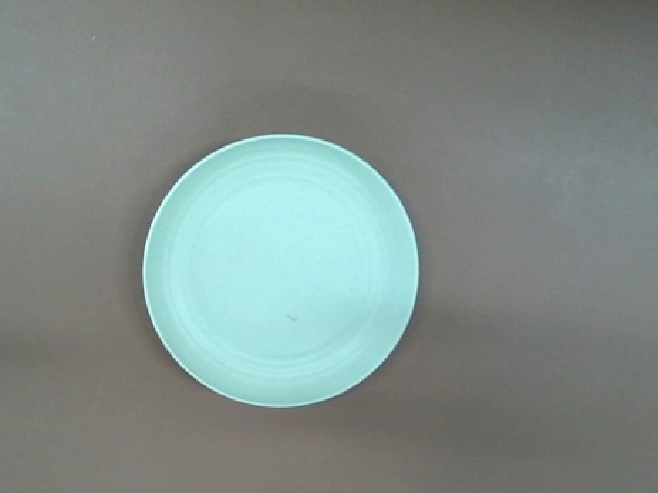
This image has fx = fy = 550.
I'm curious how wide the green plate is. 8.8 inches
